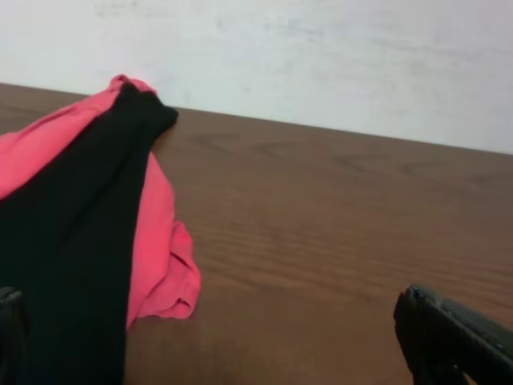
Query: my fingertips and the black garment at [45, 246]: how far apart in centimeters? Roughly is fine. Say it as you would aloud.
Result: twenty-four centimetres
